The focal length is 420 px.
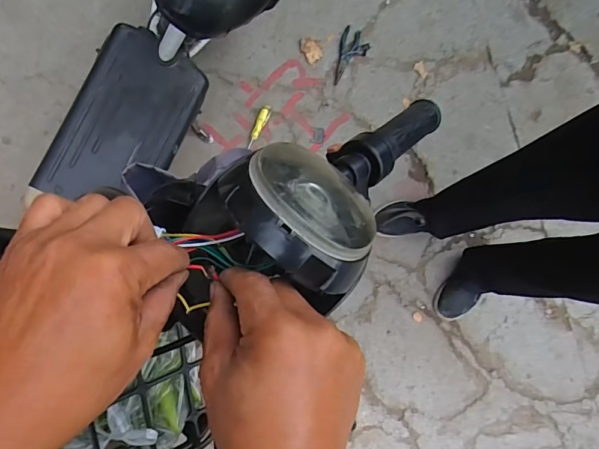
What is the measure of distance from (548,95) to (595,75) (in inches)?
7.20

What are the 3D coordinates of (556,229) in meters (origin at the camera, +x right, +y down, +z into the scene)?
(0.745, 0.017, 1.347)

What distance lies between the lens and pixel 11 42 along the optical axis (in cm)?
111.1

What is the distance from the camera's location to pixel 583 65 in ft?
4.878

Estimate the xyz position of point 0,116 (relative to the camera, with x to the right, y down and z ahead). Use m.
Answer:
(-0.844, -0.307, 1.084)

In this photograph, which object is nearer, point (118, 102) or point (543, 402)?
point (118, 102)

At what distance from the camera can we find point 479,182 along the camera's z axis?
970 millimetres

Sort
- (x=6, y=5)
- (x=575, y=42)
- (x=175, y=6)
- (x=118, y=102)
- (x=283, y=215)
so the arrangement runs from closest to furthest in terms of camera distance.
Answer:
(x=283, y=215) → (x=175, y=6) → (x=118, y=102) → (x=6, y=5) → (x=575, y=42)

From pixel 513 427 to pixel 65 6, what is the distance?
70.54 inches

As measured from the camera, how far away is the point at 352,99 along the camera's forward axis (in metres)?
1.321

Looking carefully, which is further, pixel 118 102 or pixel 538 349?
pixel 538 349

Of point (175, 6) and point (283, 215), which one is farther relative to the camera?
point (175, 6)

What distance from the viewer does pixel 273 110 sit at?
125.9 centimetres

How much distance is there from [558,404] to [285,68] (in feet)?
4.159

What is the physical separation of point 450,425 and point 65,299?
1295 mm

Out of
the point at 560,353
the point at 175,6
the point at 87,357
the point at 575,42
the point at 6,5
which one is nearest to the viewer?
the point at 87,357

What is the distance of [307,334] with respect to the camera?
0.673 ft

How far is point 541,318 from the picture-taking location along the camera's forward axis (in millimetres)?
1335

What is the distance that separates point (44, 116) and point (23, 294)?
1.158 m

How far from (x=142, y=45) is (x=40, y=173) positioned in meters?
0.374

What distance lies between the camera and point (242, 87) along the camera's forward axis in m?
1.256

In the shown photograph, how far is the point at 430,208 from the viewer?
1193 millimetres

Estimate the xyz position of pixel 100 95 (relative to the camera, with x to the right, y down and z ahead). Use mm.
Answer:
(-446, -289, 887)
